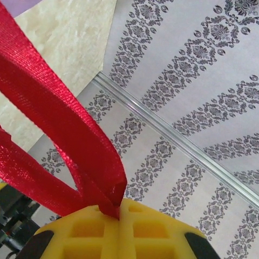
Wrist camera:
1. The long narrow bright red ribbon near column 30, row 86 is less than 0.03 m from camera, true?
no
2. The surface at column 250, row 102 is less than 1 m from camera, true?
yes
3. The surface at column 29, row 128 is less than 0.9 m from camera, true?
yes
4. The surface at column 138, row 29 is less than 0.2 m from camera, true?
no
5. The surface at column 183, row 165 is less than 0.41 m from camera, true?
no
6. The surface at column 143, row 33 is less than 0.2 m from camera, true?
no
